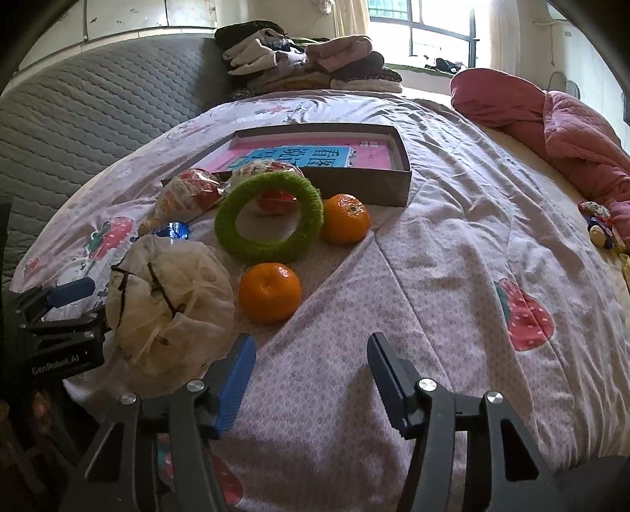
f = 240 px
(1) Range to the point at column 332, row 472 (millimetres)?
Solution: The depth is 86 mm.
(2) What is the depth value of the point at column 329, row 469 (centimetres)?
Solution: 8.7 cm or so.
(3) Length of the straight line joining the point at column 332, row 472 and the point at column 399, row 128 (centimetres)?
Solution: About 56.3 cm.
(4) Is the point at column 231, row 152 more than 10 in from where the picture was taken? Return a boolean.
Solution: true
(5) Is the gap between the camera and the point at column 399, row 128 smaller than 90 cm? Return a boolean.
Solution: true
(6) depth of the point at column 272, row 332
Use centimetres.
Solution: I'd estimate 14.1 cm.
